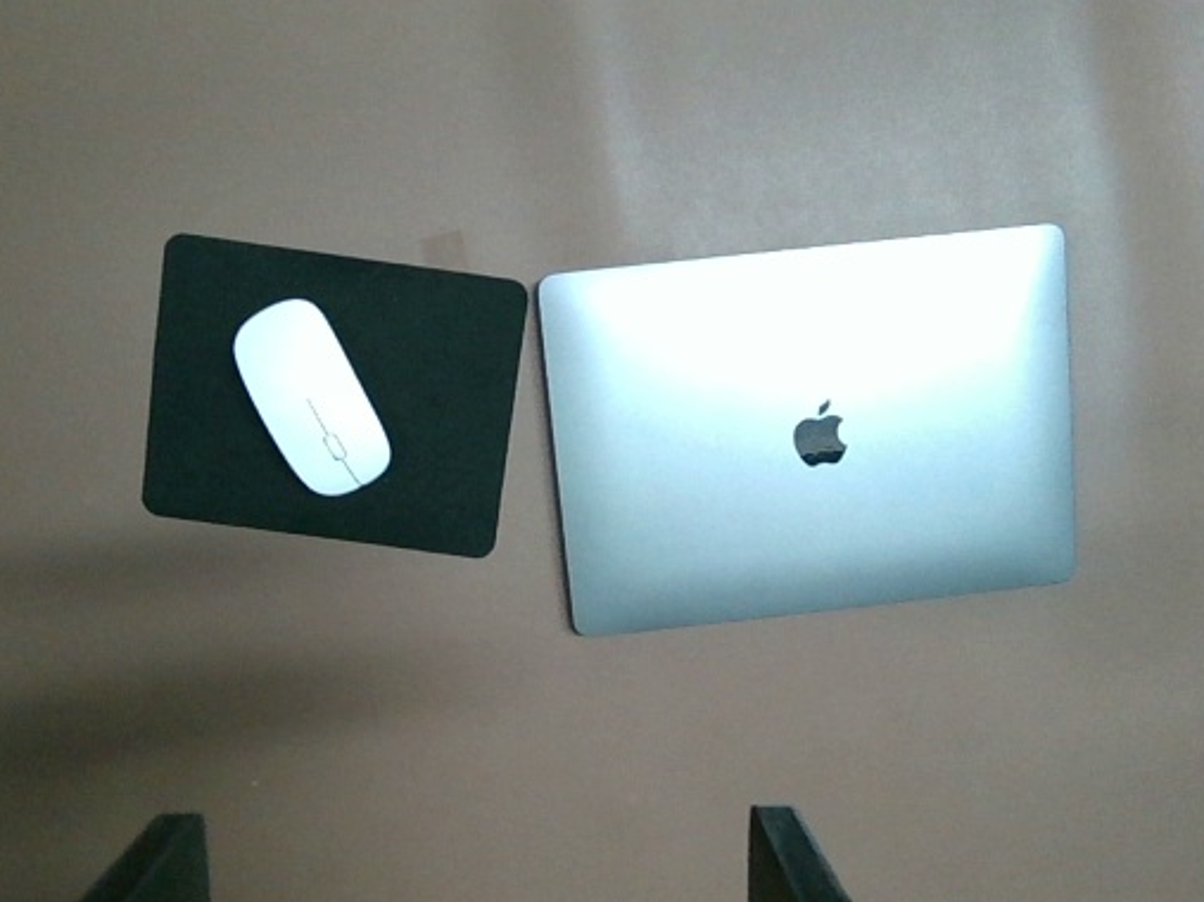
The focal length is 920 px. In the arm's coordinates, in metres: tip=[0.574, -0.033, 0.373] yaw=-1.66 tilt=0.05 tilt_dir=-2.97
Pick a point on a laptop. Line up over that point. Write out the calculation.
Laptop: pixel (822, 426)
Going straight down, the gripper lands at: (515, 499)
Error right in the picture ≈ 0.179 m
Error up in the picture ≈ 0.039 m
Picture right, in the arm's axes = (cos(yaw), sin(yaw)) = (cos(-1.66), sin(-1.66)) = (-0.089, -0.996)
Picture up, in the arm's axes = (-sin(yaw), cos(yaw)) = (0.996, -0.089)
Move = error right * picture right + error up * picture up = 0.179 * (-0.089, -0.996) + 0.039 * (0.996, -0.089) = (0.023, -0.182) m
Target = tip + move = (0.574, -0.033) + (0.023, -0.182) = (0.597, -0.215) m
Distance to move = sqrt(0.023^2 + (-0.182)^2) = 0.183 m
Lined up before moving (within 0.02 m)? 0.183 >= 0.02, so no
